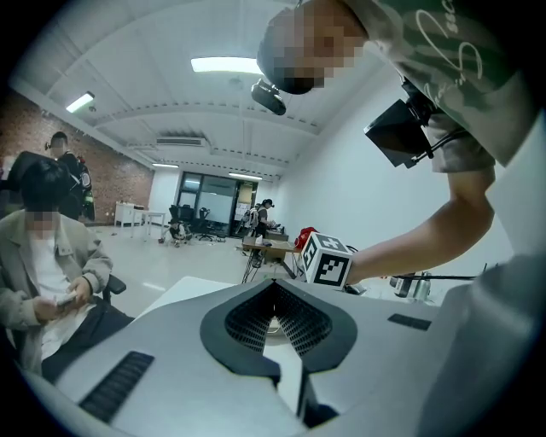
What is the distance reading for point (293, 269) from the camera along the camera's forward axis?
2.475 metres

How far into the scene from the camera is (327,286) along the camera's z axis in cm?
19.7

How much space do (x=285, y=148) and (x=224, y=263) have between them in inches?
122.89

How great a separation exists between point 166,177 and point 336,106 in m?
5.347

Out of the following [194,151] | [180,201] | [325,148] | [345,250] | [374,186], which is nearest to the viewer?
[345,250]

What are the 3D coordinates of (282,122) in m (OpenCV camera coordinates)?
(0.182, -1.770, 2.038)

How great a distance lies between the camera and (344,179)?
4.610 ft

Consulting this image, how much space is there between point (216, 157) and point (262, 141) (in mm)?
1706

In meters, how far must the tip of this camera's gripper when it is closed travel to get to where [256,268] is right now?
2.731

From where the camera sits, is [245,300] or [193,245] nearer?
[245,300]

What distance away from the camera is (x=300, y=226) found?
2428 mm

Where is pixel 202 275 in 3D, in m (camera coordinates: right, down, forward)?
(-1.186, 0.950, 1.928)

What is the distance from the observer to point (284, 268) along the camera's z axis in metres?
2.846

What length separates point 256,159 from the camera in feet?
12.123

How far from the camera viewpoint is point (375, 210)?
941 mm

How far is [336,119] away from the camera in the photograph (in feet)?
5.346

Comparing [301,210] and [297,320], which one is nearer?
[297,320]

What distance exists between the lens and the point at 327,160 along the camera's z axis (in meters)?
1.826

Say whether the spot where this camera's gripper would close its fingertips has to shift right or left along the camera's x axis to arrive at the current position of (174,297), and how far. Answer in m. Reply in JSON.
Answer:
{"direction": "left", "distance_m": 0.304}

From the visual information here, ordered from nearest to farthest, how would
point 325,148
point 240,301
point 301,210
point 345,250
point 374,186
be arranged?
point 240,301 → point 345,250 → point 374,186 → point 325,148 → point 301,210

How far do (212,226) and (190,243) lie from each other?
42.80 inches

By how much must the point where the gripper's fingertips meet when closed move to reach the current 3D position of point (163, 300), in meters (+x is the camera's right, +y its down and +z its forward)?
(-0.323, 0.180, 0.158)

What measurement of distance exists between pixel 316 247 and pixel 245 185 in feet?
14.644

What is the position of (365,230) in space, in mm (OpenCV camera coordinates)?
(842, 99, 1027)

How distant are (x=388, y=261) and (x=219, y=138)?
376.5cm

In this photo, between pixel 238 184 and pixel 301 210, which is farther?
pixel 238 184

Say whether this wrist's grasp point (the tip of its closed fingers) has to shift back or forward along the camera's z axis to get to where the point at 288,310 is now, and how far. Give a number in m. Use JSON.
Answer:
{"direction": "back", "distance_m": 0.030}
